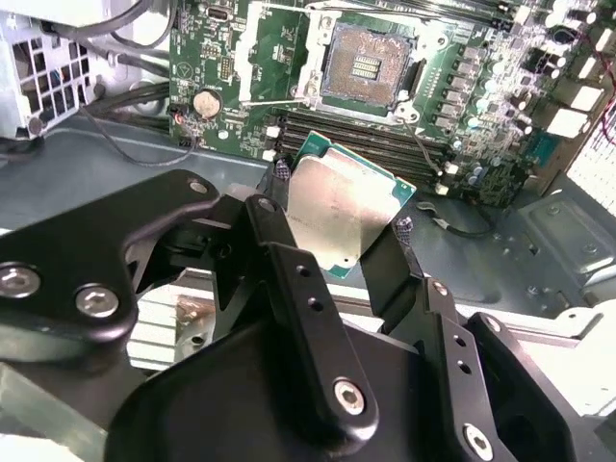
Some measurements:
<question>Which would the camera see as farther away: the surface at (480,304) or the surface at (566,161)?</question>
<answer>The surface at (566,161).</answer>
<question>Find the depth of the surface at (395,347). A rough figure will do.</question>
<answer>About 9 cm.</answer>
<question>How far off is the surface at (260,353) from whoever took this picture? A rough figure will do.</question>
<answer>About 7 cm.</answer>
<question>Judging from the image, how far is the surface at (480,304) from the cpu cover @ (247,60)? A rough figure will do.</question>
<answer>About 23 cm.</answer>
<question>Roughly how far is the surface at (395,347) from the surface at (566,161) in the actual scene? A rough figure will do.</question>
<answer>About 27 cm.</answer>
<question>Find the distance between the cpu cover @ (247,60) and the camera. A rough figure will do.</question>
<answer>About 28 cm.</answer>
